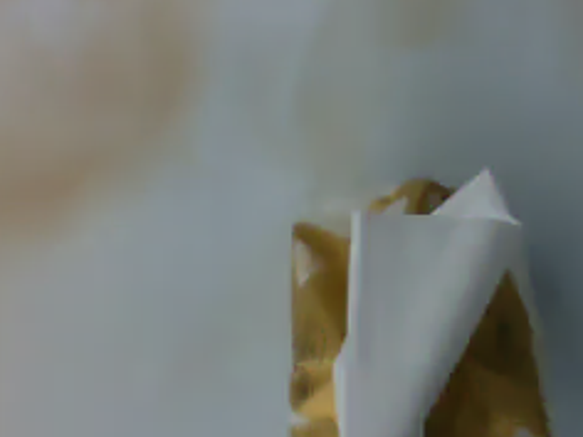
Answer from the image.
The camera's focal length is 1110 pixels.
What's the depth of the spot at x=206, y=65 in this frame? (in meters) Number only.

0.477

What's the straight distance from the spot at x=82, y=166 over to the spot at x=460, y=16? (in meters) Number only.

0.173

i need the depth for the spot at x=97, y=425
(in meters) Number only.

0.488

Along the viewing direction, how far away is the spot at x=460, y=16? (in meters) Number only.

0.466

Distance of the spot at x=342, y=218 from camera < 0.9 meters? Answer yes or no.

yes

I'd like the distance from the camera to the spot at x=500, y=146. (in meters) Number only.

0.467

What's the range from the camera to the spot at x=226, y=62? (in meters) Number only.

0.476

